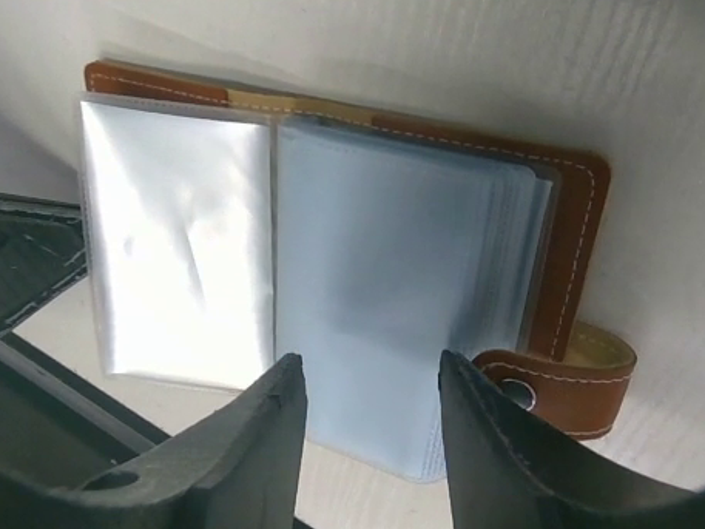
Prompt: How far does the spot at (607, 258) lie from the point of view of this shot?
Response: 14.1 centimetres

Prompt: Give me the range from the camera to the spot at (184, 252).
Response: 19.0 centimetres

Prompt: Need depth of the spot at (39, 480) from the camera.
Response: 31.3 centimetres

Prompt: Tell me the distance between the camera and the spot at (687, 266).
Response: 13.2 centimetres

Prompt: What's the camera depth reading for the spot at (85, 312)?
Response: 25.6 centimetres

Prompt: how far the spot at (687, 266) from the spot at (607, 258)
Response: 1.7 centimetres

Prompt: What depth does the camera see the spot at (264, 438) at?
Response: 9.2 centimetres

